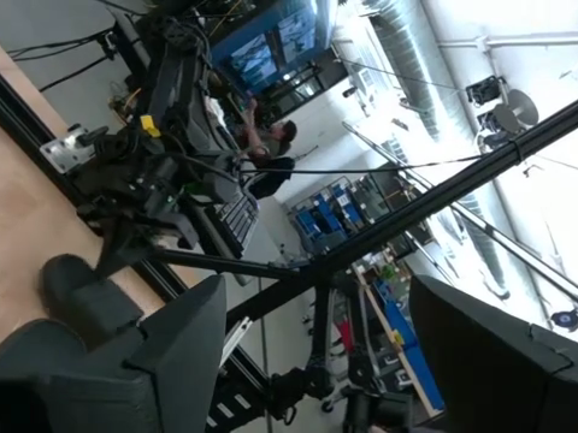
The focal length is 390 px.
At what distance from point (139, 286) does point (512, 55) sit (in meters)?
3.563

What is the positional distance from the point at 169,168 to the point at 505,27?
3489 mm

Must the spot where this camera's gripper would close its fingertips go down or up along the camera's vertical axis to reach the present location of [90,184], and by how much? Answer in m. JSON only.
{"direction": "up", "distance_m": 0.071}

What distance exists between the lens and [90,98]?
294.7cm

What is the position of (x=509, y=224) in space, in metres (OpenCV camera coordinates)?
(2.470, 0.089, 4.377)

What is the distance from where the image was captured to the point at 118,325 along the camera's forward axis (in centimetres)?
47.2

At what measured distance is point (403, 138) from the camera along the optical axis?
486.7 centimetres

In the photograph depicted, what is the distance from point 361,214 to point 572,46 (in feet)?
9.063

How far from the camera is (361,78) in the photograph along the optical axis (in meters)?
4.891

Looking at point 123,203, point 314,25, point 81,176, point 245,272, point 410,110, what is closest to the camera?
point 123,203

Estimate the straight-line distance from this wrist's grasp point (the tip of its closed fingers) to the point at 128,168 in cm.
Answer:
44.0

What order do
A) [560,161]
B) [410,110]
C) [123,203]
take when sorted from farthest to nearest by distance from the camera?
[410,110], [560,161], [123,203]

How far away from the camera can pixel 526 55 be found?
304.2 cm

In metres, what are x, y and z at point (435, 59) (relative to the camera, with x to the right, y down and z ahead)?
(1.482, -1.593, 3.976)

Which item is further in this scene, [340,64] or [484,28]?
[340,64]

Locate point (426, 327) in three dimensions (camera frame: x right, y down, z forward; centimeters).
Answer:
(3.4, 2.8, 9.6)

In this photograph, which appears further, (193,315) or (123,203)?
(123,203)

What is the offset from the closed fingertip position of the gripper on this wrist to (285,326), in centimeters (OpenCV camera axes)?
(-4.0, 106.9, 373.9)

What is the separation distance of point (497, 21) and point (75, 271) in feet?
12.003

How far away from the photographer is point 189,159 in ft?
1.710

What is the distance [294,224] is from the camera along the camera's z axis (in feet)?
16.847

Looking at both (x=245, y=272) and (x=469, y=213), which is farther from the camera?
(x=469, y=213)

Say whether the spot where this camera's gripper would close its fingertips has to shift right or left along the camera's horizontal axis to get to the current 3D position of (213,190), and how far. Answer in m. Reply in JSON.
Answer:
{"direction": "left", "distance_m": 0.110}

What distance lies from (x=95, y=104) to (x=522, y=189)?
3.966 m

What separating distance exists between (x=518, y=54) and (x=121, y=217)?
355.3 centimetres

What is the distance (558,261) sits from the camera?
12.915 ft

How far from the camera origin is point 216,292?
9.1 centimetres
